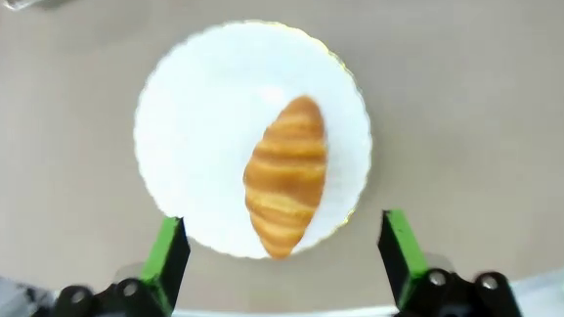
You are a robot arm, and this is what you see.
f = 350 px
### Please estimate the real-world length of the croissant, taking its longest visible dimension.
Roughly 12.0cm.

### Measure the round white plate located at (198, 109) to the croissant located at (287, 175), straight line.
Around 10.4cm, point to point.

### open gripper how much for the croissant?
That'd be about 6.5cm.

